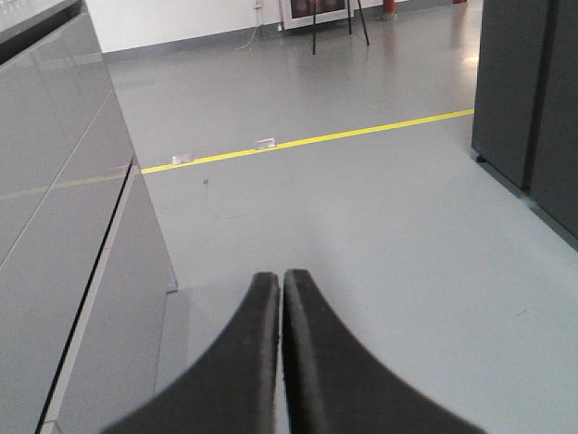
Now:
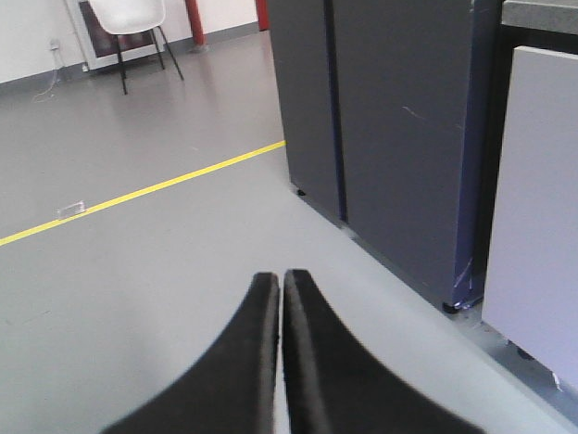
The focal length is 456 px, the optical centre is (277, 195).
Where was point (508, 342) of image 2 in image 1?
out of view
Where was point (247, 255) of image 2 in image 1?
[418, 204]
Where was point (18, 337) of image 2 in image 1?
[224, 228]
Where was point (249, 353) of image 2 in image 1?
on the gripper
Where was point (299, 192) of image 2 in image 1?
[479, 158]
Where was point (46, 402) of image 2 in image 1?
[244, 276]
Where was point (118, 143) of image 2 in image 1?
[305, 95]
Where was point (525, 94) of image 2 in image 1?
out of view
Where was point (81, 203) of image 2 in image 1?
[272, 139]
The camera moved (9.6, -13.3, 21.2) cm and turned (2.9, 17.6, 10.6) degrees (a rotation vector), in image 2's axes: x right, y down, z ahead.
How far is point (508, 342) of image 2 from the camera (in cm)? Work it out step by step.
Match in image 1: out of view, so can't triangulate
Estimated depth: about 114.3 cm
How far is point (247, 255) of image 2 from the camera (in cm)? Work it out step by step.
Match in image 1: (418, 204)
Lens distortion: small
Corrected for the turn = (418, 204) rotated by (-2.9, -17.6, -10.6) degrees = (276, 214)
Disparity in y = 214 - 255 = -41 px
Pixels from centre = 214 - 195 = 19 px
Depth = (focal length * move down - pixels from centre * move ahead) / disparity = (456 * (-13.3) - 19 * 21.2) / (-41) = (-6064.8 - 402.8) / (-41) = -6467.6 / (-41) = 157.7 cm
